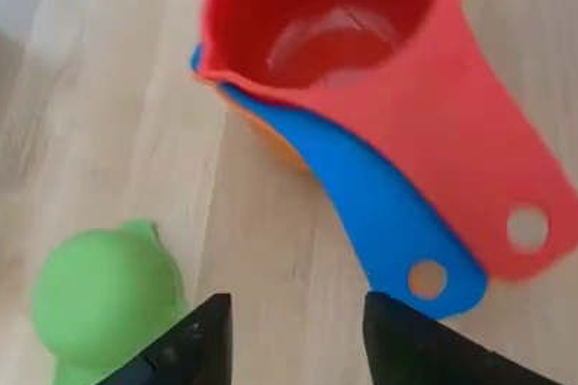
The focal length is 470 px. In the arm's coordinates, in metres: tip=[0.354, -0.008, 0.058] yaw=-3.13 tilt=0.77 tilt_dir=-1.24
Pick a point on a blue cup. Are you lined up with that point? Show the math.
Blue cup: at (369, 191)
Going straight down, the gripper lands at: (337, 356)
Offset right in the picture ≈ 0.019 m
Offset up in the picture ≈ 0.033 m
Picture right, in the arm's axes = (cos(yaw), sin(yaw)) = (cos(-3.13), sin(-3.13)) = (-1.000, -0.012)
Picture up, in the arm's axes = (-sin(yaw), cos(yaw)) = (0.012, -1.000)
Move = offset right * picture right + offset up * picture up = 0.019 * (-1.000, -0.012) + 0.033 * (0.012, -1.000) = (-0.019, -0.033) m
Goal = tip + move = (0.354, -0.008) + (-0.019, -0.033) = (0.335, -0.041) m
Length of the move = sqrt((-0.019)^2 + (-0.033)^2) = 0.038 m
Lined up (within 0.02 m)? 0.038 >= 0.02, so no
